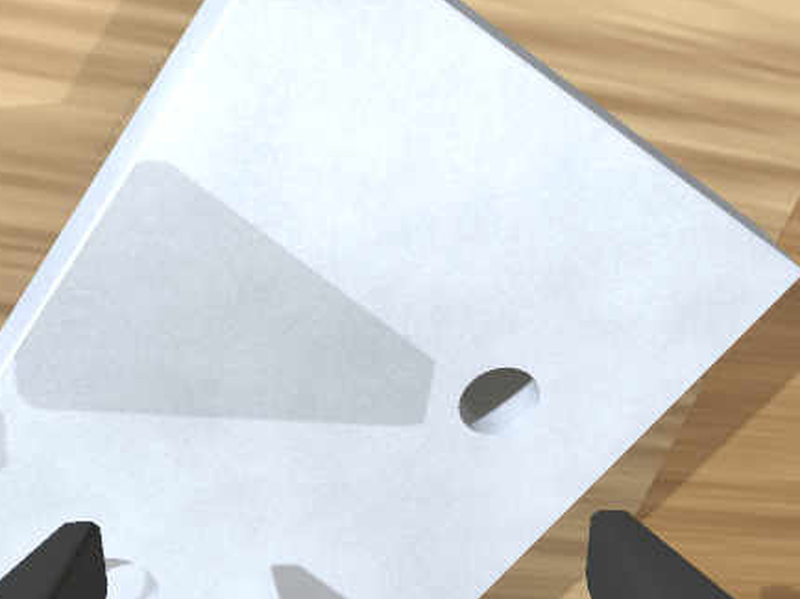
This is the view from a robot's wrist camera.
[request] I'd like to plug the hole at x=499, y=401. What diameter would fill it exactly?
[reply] Approx. 0.014m.
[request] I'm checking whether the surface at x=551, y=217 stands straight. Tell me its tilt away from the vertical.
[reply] Approx. 90 degrees.
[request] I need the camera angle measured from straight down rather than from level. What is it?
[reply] Approx. 33 degrees.
